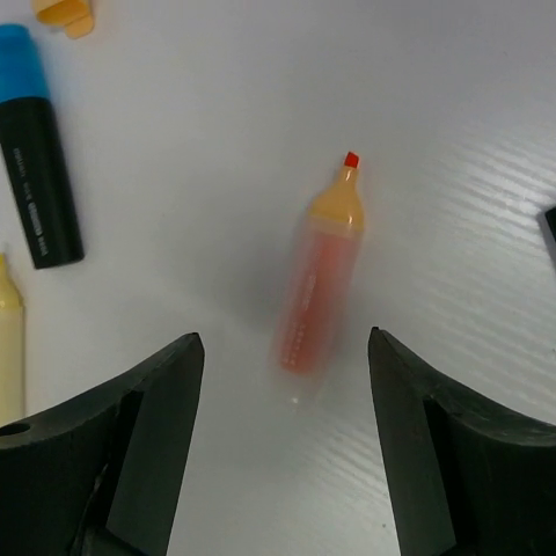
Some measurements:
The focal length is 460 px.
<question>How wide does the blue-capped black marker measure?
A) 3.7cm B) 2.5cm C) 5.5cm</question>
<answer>B)</answer>
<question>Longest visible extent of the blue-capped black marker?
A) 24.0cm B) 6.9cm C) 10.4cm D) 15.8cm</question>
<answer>C)</answer>
